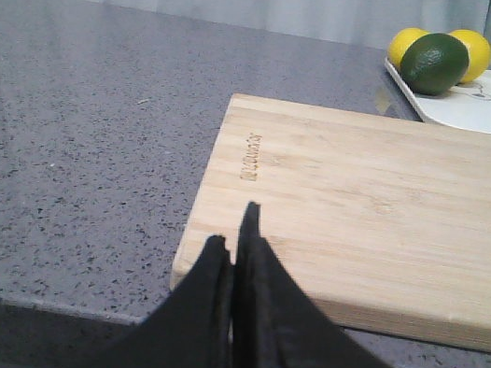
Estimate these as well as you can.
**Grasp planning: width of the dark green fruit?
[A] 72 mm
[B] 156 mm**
A

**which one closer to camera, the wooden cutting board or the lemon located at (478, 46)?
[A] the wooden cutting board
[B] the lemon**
A

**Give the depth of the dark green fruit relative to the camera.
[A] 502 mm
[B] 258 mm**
A

